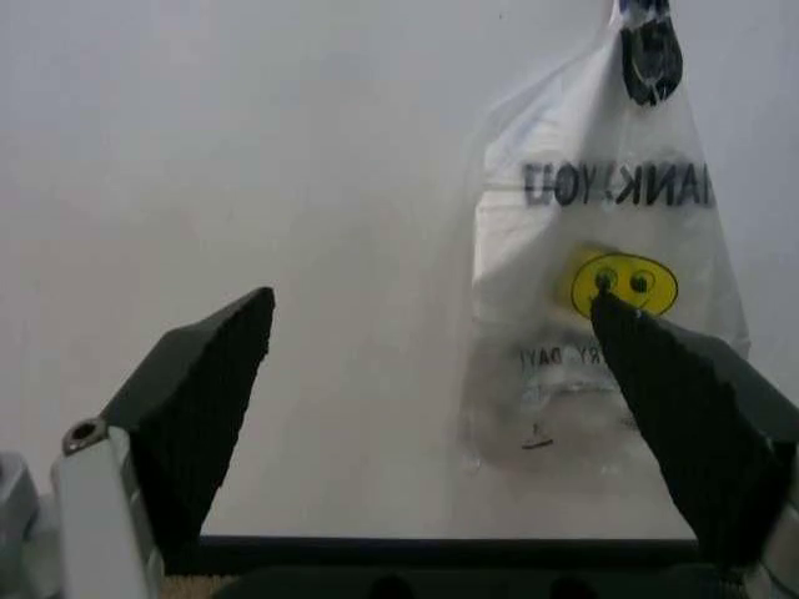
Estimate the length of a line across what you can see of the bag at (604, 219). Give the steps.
Physical span ≈ 25.0 cm
Edge pixels: (474, 251), (713, 194)
Span in pixels = √((713 - 474)² + (251 - 194)²) = 246 px
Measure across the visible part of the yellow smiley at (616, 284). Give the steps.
Physical span ≈ 11.0 cm
Edge pixels: (572, 286), (676, 282)
Span in pixels = √((676 - 572)² + (286 - 282)²) = 104 px
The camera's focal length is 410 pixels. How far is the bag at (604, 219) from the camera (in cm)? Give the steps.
Distance = focal length · physical span / span in pixels = 410 · 25.0 / 246 = 41.7 cm
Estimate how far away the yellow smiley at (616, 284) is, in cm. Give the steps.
Distance = focal length · physical span / span in pixels = 410 · 11.0 / 104 = 43.4 cm
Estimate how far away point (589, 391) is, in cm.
44.1
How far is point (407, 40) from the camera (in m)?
0.387
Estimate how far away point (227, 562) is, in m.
0.530
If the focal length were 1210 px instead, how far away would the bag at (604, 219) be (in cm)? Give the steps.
Distance = focal length · physical span / span in pixels = 1210 · 25.0 / 246 = 123.0 cm
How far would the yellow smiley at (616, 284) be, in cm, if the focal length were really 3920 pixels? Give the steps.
Distance = focal length · physical span / span in pixels = 3920 · 11.0 / 104 = 414.6 cm
